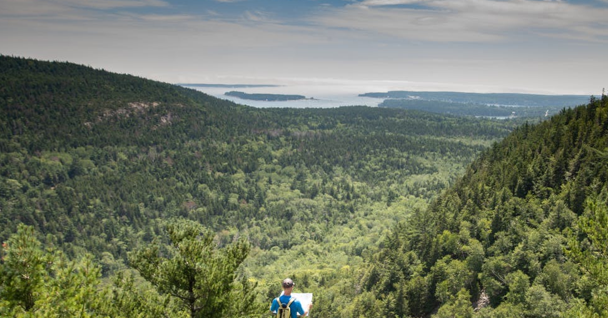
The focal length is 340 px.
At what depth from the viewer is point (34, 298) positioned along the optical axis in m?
13.5

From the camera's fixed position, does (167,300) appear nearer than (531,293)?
Yes

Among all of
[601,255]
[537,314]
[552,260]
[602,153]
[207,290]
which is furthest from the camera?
[602,153]

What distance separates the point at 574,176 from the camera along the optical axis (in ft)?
212

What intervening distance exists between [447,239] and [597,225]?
4757cm

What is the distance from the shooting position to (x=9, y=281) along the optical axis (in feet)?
42.3

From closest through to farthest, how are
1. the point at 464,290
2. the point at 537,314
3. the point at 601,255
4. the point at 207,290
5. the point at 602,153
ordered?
the point at 207,290 < the point at 601,255 < the point at 537,314 < the point at 464,290 < the point at 602,153

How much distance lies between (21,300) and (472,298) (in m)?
56.0

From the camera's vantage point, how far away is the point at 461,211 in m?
73.1

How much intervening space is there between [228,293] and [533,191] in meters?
73.9

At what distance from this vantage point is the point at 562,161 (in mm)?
68699

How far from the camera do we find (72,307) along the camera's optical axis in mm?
12816

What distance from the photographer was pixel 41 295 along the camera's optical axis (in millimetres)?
13141

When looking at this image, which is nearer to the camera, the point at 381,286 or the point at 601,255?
the point at 601,255

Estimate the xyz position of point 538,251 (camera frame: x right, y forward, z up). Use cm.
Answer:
(3376, 4713, -1334)

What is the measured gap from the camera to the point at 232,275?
16.6m

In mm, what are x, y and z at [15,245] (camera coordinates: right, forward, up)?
(-9912, 12941, -2972)

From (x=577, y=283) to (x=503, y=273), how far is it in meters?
19.1

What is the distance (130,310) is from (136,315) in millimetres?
358

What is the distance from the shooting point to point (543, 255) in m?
45.6

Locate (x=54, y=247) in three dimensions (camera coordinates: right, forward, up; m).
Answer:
(-9.32, 13.94, -3.30)

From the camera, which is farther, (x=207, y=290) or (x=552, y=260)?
(x=552, y=260)

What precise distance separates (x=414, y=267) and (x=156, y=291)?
53.6 meters
